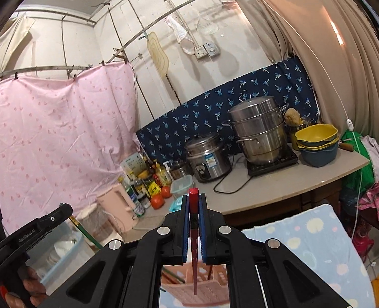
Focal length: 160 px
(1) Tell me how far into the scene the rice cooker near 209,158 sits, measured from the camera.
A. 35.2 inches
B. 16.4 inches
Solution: A.
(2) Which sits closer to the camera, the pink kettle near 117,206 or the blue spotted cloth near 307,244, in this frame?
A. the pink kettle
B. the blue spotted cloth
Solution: B.
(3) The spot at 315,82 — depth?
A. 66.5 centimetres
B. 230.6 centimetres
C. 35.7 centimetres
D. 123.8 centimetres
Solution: A.
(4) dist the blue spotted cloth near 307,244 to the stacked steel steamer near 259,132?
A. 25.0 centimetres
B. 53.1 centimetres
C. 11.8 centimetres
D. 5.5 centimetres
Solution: B.
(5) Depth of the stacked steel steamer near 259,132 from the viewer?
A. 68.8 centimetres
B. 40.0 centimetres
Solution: A.
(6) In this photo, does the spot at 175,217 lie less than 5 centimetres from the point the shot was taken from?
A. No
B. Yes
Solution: A.
